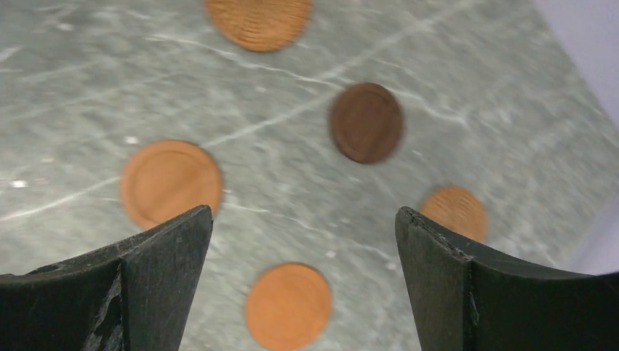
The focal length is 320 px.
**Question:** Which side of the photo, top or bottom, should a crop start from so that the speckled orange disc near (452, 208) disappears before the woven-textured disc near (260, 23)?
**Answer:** Bottom

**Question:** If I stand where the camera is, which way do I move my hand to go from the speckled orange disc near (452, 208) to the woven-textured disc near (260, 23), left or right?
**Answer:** Left

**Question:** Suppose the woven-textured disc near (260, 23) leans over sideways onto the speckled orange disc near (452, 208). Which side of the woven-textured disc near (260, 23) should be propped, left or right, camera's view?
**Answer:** Right

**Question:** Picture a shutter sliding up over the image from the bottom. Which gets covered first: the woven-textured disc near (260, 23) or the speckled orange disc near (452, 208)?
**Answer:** The speckled orange disc

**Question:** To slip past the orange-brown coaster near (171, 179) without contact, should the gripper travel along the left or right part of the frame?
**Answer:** Right

